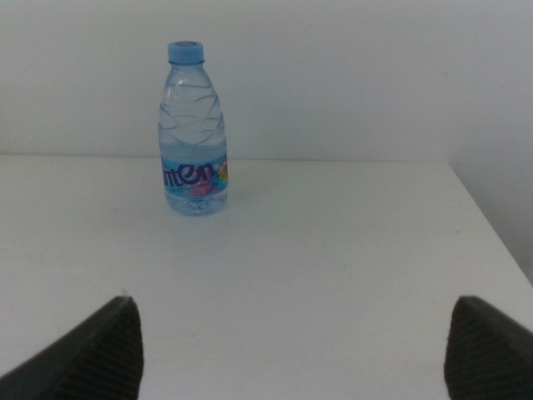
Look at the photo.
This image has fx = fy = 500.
### length the bottle please
Roughly is fine.
7 inches

### 1 inch wide hole, the bottle pass or not
No

### Depth estimate for the bottle, please. Roughly is fine.
19 inches

